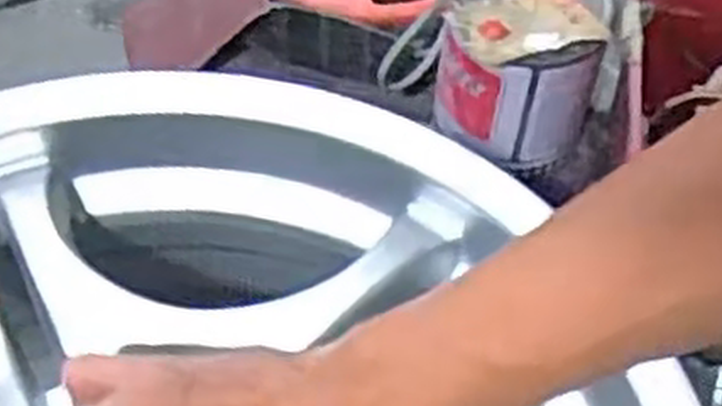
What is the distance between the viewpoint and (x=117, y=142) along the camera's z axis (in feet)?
1.87

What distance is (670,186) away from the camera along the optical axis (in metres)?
0.36

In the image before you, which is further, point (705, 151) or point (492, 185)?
point (492, 185)

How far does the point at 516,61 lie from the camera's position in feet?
2.26

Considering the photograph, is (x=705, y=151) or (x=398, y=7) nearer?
(x=705, y=151)

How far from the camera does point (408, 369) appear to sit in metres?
0.40

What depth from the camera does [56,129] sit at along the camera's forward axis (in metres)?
0.56

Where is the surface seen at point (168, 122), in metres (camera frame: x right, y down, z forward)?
(-0.093, -0.039, 0.567)

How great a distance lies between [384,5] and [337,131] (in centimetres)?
22.9

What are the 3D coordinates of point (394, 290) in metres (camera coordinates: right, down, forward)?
(0.015, 0.039, 0.525)

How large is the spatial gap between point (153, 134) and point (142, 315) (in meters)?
0.10

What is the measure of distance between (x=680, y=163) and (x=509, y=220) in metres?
0.18

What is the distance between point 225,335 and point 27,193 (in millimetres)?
120

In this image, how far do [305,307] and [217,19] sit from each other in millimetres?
326

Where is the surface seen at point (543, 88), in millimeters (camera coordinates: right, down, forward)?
(113, -70, 718)

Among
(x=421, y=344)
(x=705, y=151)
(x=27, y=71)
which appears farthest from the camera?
(x=27, y=71)

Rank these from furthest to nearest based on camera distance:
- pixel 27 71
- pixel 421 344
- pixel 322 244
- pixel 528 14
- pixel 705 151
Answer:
1. pixel 27 71
2. pixel 528 14
3. pixel 322 244
4. pixel 421 344
5. pixel 705 151

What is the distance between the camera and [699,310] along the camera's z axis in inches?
14.23

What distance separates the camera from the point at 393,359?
0.40 meters

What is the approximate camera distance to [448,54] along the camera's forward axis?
2.411ft

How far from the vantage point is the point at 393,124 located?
0.56 m

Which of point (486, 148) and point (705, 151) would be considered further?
point (486, 148)

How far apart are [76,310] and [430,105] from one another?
36.3cm
